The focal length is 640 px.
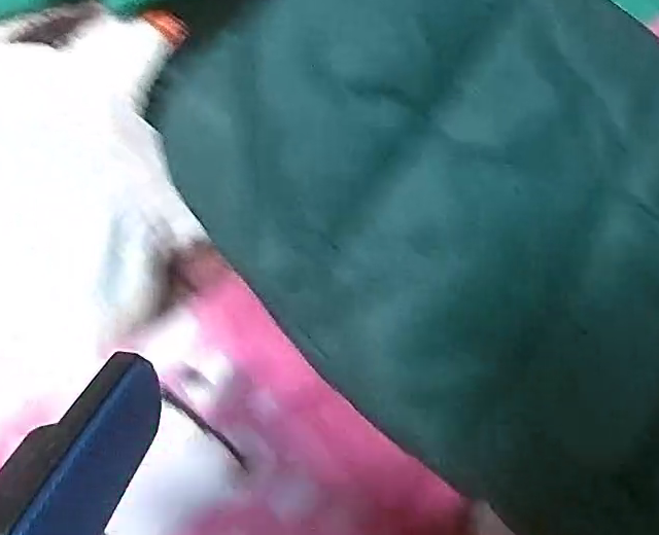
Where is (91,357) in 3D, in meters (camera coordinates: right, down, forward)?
(-0.057, 0.022, 0.143)

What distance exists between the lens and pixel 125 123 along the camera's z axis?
15.8 cm

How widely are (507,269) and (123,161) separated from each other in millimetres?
99

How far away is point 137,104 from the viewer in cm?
16.0

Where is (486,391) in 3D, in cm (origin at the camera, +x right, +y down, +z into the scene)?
(3.4, 2.8, 13.7)

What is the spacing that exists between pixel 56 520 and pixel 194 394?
0.067 metres

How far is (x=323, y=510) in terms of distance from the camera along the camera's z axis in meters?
0.152

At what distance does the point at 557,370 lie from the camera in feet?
0.450

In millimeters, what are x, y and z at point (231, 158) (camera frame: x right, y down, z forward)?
(-22, -24, 139)

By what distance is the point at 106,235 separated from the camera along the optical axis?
151 mm

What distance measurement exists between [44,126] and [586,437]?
0.156m

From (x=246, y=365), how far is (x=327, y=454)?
29 millimetres

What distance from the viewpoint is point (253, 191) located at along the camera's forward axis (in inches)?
5.46

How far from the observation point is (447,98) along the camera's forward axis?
0.145 m

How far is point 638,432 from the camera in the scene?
0.439ft

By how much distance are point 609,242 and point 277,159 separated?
81 millimetres

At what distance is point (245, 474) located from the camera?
149 mm

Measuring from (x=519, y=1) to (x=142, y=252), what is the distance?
116 mm
